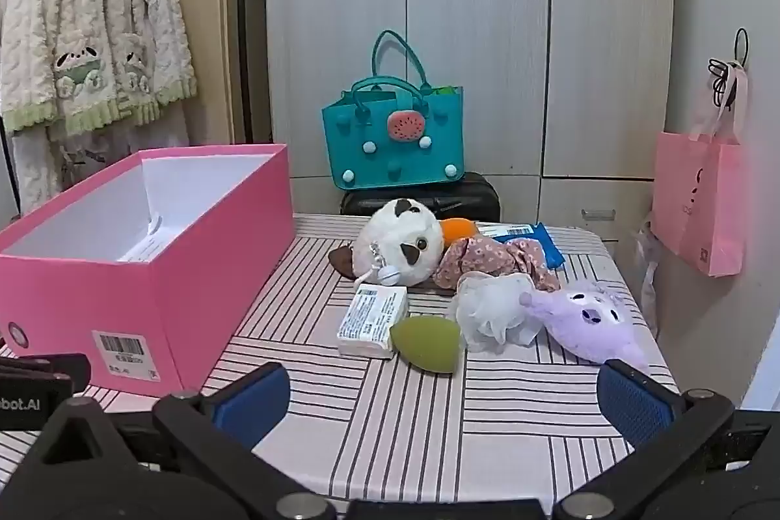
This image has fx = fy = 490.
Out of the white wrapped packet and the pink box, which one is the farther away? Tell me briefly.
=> The white wrapped packet is the farther one.
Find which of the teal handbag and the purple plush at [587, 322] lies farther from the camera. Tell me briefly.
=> the teal handbag
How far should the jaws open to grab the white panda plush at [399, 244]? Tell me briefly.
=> Looks like 3.5 inches.
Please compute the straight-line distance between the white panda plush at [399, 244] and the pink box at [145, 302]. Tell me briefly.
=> Roughly 8.6 inches in a straight line.
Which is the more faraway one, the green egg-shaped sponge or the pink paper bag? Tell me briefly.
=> The pink paper bag.
